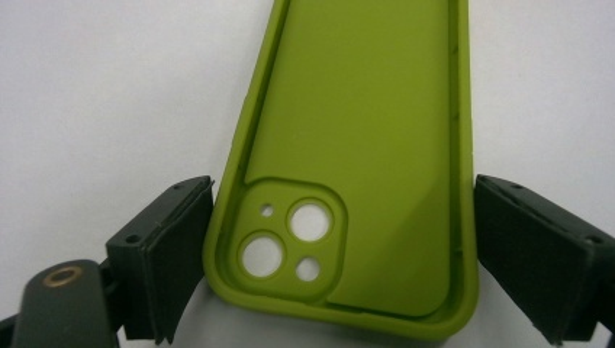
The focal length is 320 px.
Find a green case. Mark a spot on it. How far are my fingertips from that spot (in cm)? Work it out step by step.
Where the fingertips would meet: at (334, 194), depth ≈ 11.4 cm
Green case: at (351, 152), depth ≈ 9.8 cm
Ahead = object depth - fingertip depth = 9.8 - 11.4 = -1.6 cm
Right of the fingertips ≈ 0.4 cm
Down from the fingertips ≈ -1.4 cm
Total distance = sqrt(ahead^2 + right^2 + down^2) = sqrt((-1.6)^2 + 0.4^2 + (-1.4)^2) = 2.2 cm
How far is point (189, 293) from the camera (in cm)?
7.7
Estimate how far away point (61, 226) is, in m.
0.102
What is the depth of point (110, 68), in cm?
12.6
